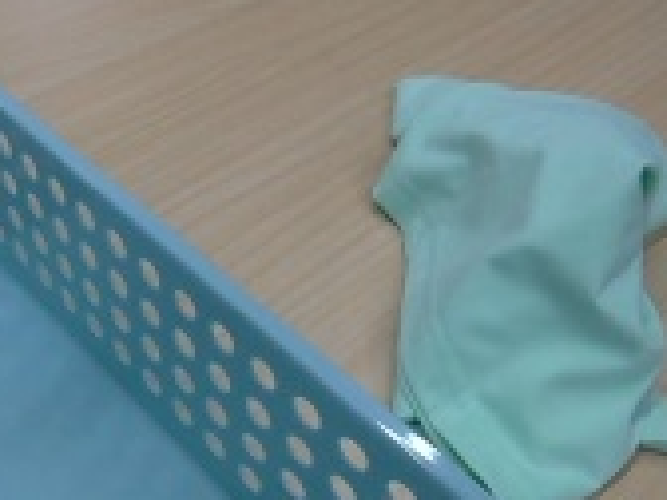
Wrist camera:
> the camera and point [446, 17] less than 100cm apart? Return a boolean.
true
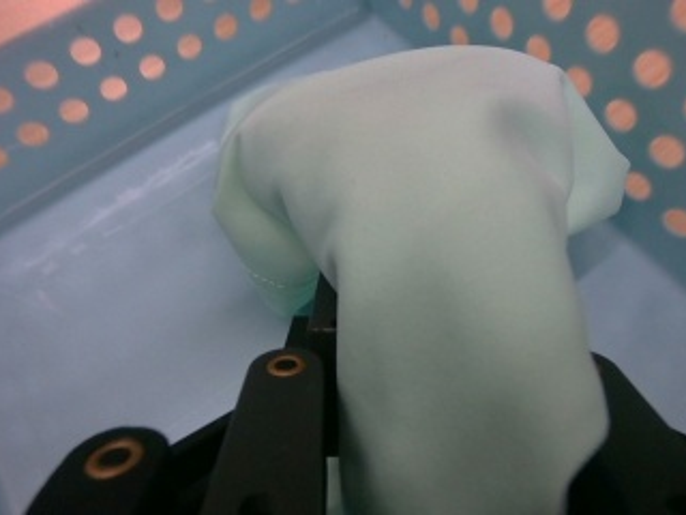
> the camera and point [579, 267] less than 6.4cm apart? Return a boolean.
false
